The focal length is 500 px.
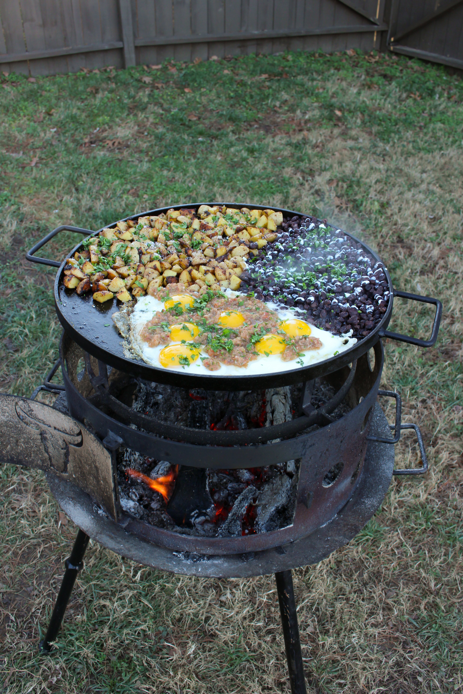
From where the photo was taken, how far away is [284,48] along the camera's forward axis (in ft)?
32.1

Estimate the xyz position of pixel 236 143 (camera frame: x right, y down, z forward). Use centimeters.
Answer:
(7, -313, 763)

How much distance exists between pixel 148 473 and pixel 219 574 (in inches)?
33.8

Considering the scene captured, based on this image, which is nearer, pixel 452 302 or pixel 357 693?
pixel 357 693

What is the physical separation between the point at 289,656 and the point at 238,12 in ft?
33.0

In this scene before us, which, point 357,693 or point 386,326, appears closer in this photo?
point 386,326

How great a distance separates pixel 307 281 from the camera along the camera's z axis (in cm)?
263

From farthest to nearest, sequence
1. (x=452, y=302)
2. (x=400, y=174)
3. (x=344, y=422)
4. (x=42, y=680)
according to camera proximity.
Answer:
(x=400, y=174), (x=452, y=302), (x=42, y=680), (x=344, y=422)

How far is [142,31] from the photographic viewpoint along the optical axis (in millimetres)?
8641

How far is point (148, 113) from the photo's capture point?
8008mm

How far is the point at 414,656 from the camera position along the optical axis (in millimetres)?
2973

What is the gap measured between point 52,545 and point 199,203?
260cm

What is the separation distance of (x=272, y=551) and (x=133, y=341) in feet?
3.88

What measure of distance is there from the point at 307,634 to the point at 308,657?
14cm

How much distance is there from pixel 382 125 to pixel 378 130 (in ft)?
0.60

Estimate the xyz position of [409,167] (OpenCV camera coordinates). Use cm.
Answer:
(262, -264, 732)

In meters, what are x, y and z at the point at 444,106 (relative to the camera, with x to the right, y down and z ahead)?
(3.72, -4.22, 8.70)

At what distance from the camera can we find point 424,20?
9.59 metres

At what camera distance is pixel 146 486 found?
9.36ft

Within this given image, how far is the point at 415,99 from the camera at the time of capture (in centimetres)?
894

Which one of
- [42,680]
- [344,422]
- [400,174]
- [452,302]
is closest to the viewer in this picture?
[344,422]

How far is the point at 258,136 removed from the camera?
7789mm

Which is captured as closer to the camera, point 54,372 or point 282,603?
point 282,603
